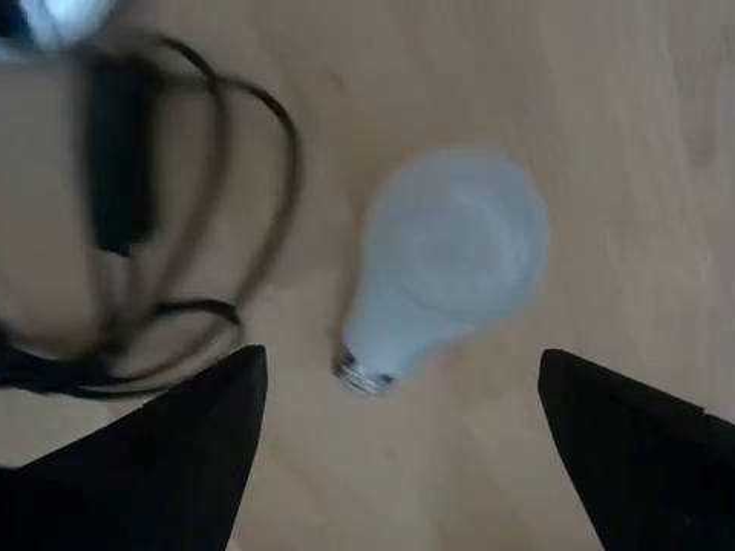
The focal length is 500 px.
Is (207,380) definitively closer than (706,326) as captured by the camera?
Yes

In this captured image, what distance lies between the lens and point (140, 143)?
16.5 cm

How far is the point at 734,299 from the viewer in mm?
227

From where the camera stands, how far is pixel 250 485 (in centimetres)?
22.9

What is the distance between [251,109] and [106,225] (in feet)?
0.22

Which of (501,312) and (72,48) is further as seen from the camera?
(501,312)

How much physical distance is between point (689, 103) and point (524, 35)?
7.2 centimetres

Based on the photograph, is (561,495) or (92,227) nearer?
(92,227)

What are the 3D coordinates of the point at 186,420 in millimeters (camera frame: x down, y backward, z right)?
(21, -70, -26)

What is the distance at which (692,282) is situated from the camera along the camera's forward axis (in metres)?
0.22

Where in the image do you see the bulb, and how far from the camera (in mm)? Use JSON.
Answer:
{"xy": [452, 251], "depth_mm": 198}

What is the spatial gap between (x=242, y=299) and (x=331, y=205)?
0.05 m

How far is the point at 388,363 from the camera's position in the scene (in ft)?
0.70

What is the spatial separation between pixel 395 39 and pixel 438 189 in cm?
5.4

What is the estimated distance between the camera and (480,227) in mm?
196

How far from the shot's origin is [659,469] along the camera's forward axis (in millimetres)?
70

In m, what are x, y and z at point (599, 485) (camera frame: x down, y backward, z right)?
(0.036, -0.085, 0.039)

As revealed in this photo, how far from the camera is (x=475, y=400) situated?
0.23 meters
